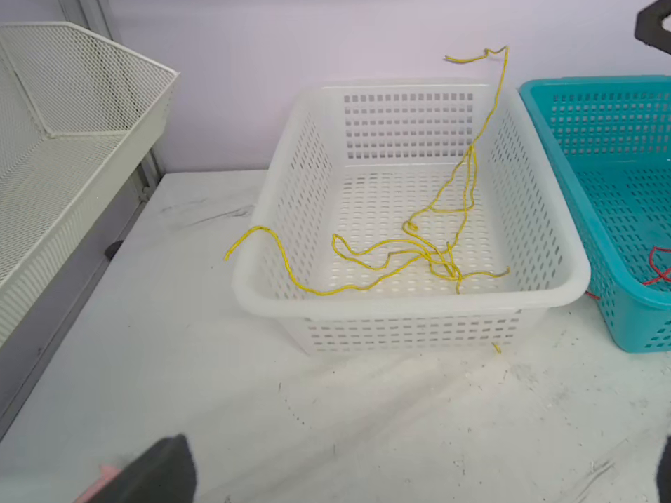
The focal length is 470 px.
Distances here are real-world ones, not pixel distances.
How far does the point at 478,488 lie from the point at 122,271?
1.318 ft

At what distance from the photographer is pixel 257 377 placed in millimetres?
432

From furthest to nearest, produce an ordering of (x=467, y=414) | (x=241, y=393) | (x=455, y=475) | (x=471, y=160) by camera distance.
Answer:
(x=471, y=160)
(x=241, y=393)
(x=467, y=414)
(x=455, y=475)

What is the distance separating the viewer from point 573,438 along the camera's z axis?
0.348 meters

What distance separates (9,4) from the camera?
0.480m

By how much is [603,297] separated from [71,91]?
48.8cm

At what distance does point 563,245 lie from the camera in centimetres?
34.6

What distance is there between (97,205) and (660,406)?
17.51 inches

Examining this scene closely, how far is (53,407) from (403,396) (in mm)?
279

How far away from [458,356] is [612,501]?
0.150 m

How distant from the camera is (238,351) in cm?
45.4

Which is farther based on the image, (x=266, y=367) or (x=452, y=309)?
(x=266, y=367)

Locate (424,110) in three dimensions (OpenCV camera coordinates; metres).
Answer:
(0.114, -0.168, 0.579)

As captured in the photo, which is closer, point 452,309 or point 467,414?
point 452,309

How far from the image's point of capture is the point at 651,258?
17.70 inches

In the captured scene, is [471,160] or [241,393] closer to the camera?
[241,393]

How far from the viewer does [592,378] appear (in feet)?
1.235

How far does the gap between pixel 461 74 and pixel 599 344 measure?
1.149ft

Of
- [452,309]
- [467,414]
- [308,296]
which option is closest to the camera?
[452,309]

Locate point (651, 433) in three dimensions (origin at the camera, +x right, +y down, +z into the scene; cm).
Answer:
(24.3, 13.2, 33.9)

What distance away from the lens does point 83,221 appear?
348mm

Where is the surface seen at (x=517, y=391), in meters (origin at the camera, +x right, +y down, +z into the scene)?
(0.151, 0.107, 0.381)

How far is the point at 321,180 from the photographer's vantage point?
0.562 metres
